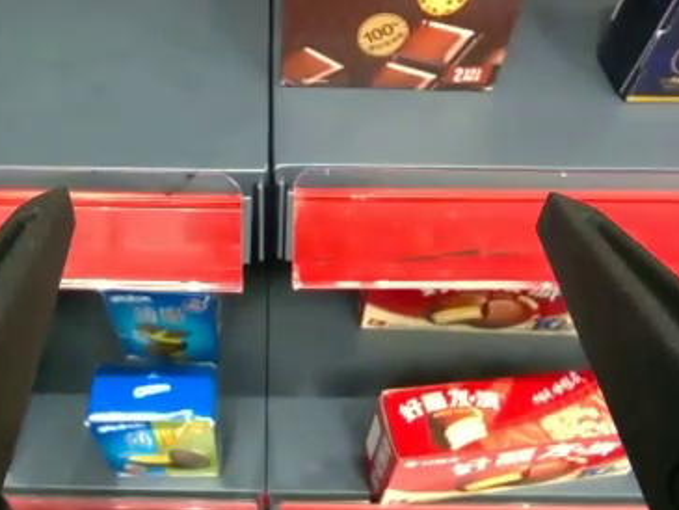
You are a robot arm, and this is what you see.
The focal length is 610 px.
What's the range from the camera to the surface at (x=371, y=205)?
9.3 inches.
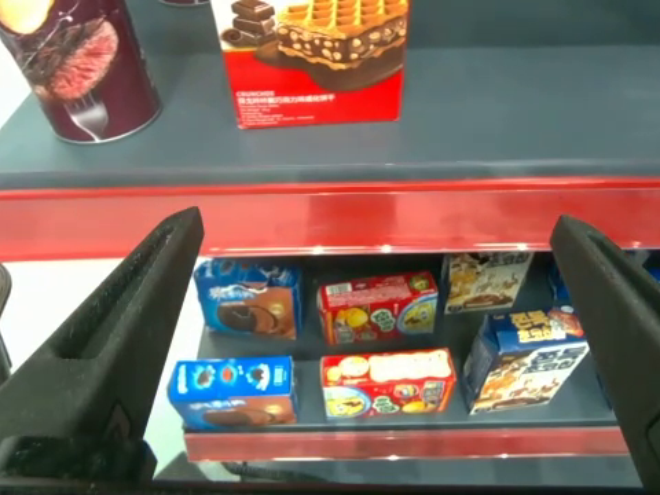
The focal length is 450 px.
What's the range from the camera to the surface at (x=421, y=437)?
21.0 inches.
